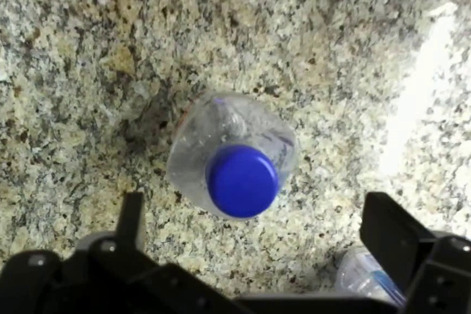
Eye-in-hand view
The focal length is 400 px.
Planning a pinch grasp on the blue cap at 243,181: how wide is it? Maybe 1.2 inches.
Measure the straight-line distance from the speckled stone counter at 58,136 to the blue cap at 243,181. ~8.9 inches
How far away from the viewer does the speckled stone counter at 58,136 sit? 13.7 inches or so.
